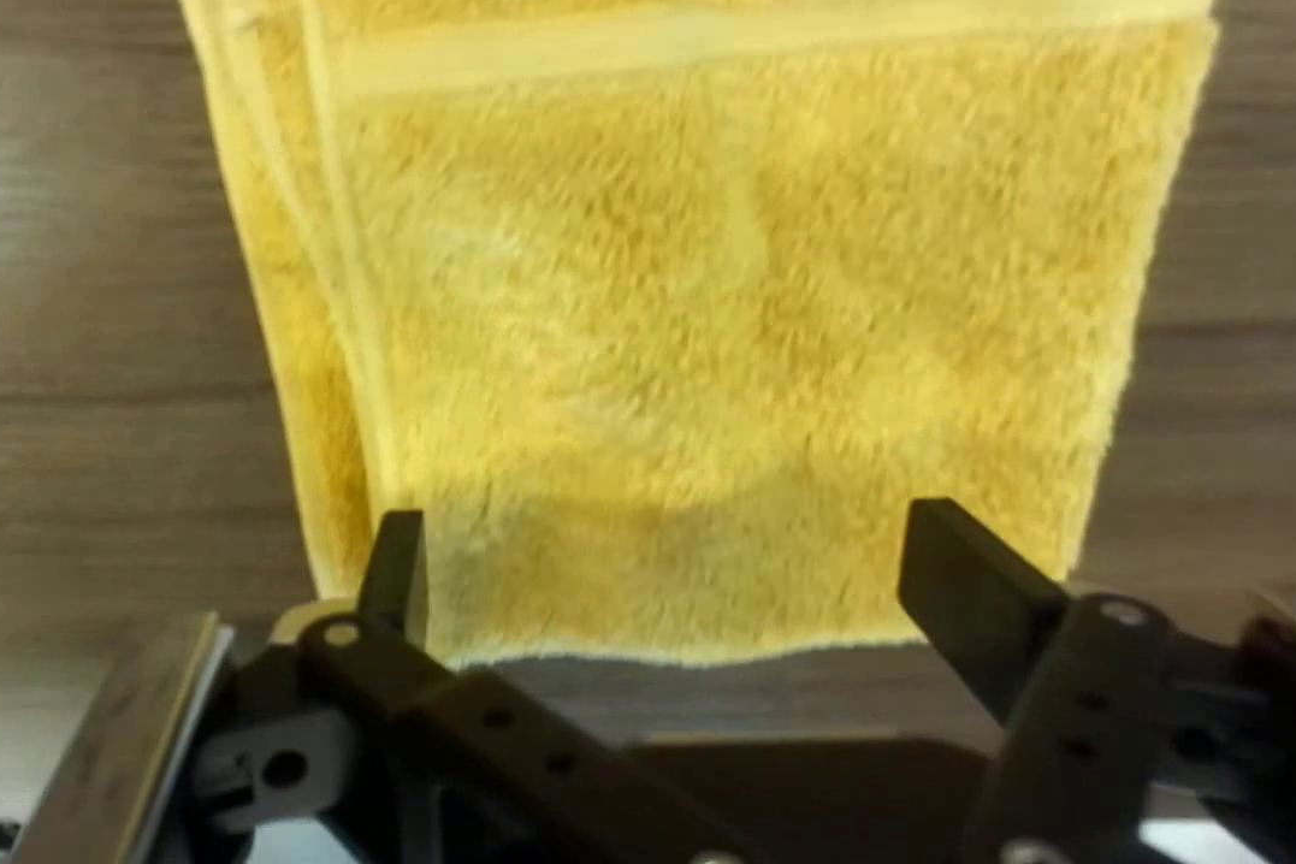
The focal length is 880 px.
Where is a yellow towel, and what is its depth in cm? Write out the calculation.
Position in the image: (699, 254)
Opposite edges: (265, 330), (1131, 330)
Span in pixels = 1131 - 265 = 866 px
Real span ≈ 17.8 cm
Distance = focal length · real span / span in pixels = 880 · 17.8 / 866 = 18.1 cm
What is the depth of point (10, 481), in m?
0.219
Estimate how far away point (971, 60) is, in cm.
16.0
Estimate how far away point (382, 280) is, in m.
0.171
